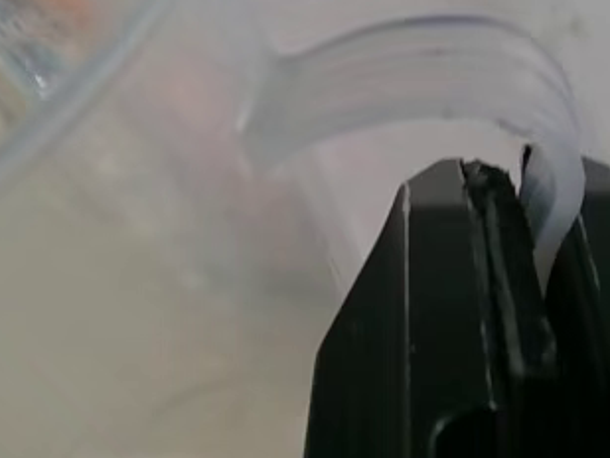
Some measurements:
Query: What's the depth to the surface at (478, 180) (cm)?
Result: 7.5 cm.
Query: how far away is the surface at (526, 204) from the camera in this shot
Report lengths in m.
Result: 0.072 m.
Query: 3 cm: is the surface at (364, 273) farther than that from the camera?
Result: Yes.
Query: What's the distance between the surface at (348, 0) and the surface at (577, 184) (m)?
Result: 0.493 m.
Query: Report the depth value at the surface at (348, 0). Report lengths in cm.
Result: 53.6 cm.
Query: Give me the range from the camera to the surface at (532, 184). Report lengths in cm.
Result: 7.2 cm.
